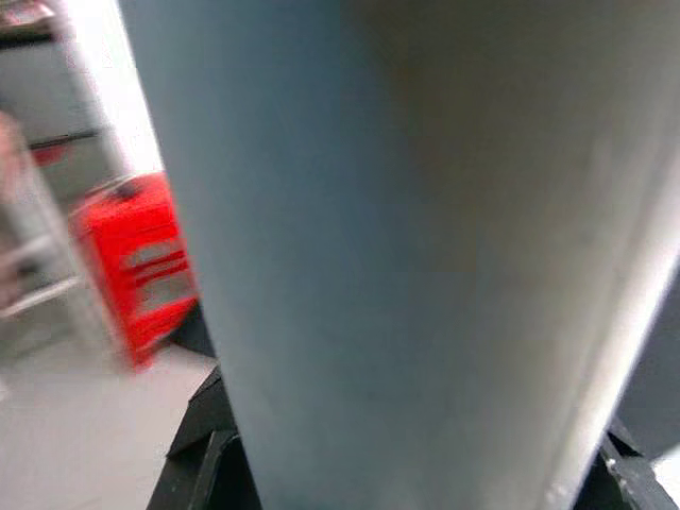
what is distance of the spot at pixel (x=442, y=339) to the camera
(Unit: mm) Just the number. 49
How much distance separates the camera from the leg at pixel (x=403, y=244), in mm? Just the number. 43
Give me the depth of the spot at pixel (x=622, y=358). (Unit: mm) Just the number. 60
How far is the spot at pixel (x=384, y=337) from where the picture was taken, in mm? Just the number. 49
